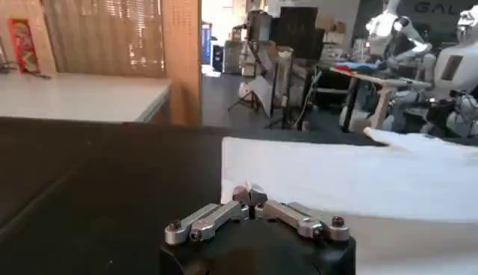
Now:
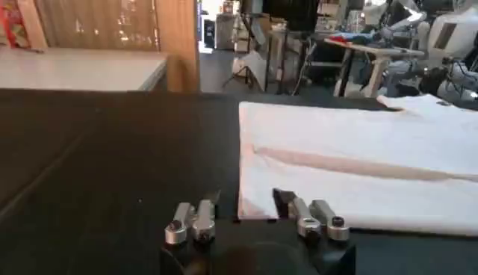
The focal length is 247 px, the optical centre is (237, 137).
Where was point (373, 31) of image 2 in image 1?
[379, 61]
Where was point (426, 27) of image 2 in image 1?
[432, 59]
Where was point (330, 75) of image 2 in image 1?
[336, 102]
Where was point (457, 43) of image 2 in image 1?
[464, 76]
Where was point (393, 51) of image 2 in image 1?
[398, 82]
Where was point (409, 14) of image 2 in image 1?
[414, 45]
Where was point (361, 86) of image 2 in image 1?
[368, 114]
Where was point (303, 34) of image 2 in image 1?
[308, 62]
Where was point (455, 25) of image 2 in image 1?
[462, 57]
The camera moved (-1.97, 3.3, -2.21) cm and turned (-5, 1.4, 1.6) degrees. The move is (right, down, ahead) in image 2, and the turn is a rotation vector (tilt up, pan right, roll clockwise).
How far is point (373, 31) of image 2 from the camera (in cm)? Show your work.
Match in image 1: (379, 61)
Lens distortion: small
Without the rotation = (379, 61) rotated by (5, -1.4, -1.6) degrees = (373, 34)
Parallax in y = 34 - 31 = 3 px, too small to triangulate
Depth by eye ≈ 261.8 cm
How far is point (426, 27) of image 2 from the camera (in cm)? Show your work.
Match in image 1: (432, 59)
Lens distortion: small
Without the rotation = (432, 59) rotated by (5, -1.4, -1.6) degrees = (426, 31)
Parallax in y = 31 - 27 = 4 px, too small to triangulate
Depth by eye ≈ 187.1 cm
